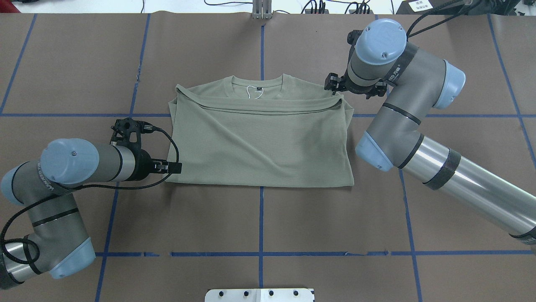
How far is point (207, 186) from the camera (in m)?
0.819
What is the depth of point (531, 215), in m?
0.467
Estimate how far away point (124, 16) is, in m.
1.031
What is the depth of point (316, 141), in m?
0.848
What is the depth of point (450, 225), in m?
0.791
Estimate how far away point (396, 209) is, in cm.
80.0
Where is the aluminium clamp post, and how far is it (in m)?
(261, 9), 0.990 m
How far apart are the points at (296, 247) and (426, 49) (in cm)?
78.2
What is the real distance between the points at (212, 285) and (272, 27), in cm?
83.3
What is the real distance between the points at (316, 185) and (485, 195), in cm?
40.3
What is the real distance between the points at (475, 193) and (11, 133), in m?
1.171
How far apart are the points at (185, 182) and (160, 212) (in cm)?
10.1
